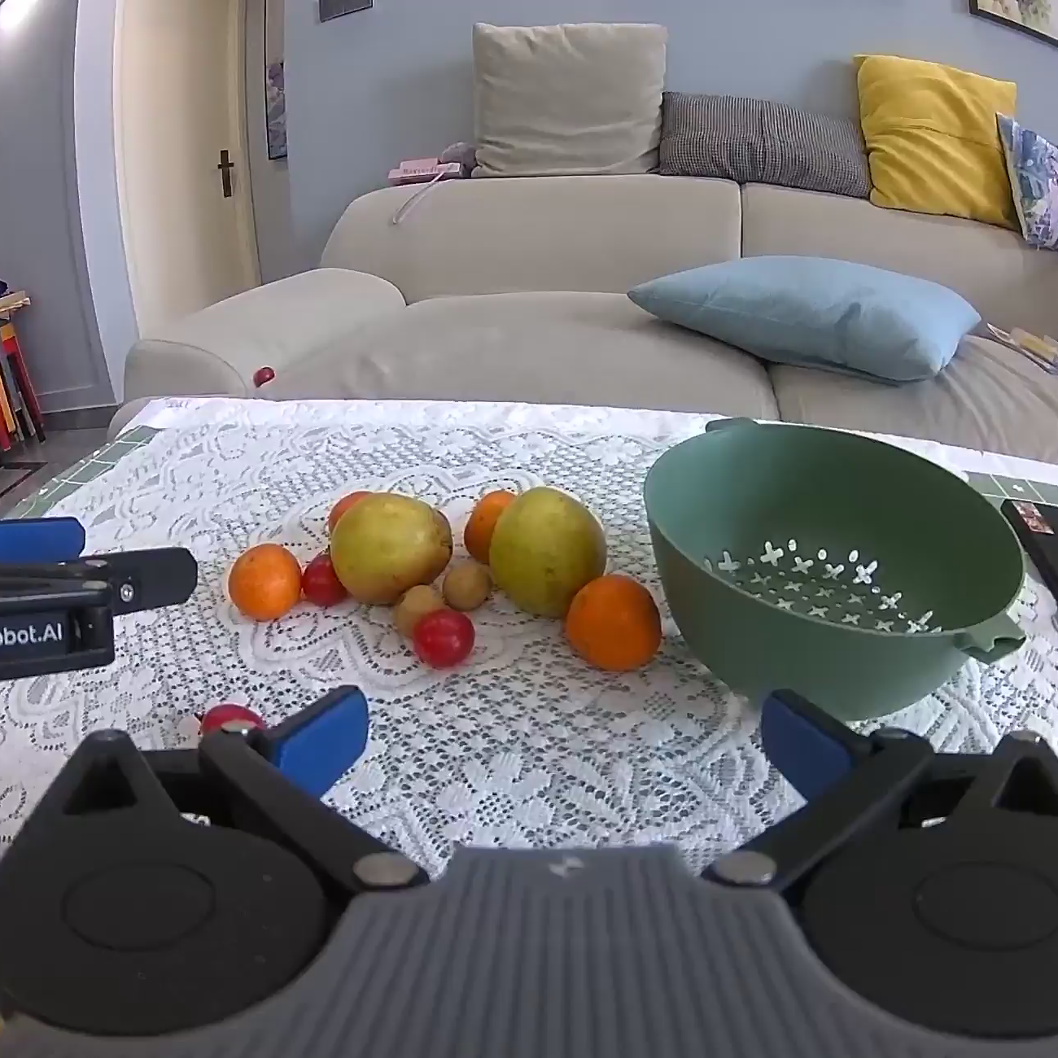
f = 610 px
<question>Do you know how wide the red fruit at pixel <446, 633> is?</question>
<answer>~1.2 inches.</answer>
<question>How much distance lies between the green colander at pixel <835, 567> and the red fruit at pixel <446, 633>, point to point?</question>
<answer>~9.5 inches.</answer>
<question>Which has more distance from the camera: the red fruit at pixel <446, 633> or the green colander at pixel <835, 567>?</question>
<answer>The green colander.</answer>
